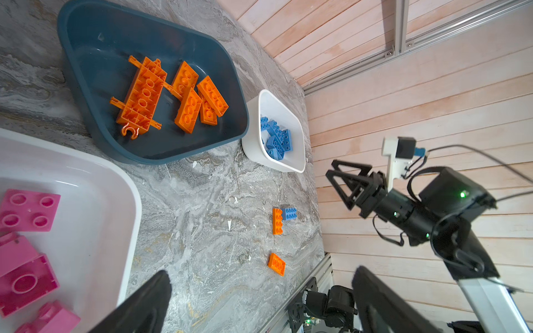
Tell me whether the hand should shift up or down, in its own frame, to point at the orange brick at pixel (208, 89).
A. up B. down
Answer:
A
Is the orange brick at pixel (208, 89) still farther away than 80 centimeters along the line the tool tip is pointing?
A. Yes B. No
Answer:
B
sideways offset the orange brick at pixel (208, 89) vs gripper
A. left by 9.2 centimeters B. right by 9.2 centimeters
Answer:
A
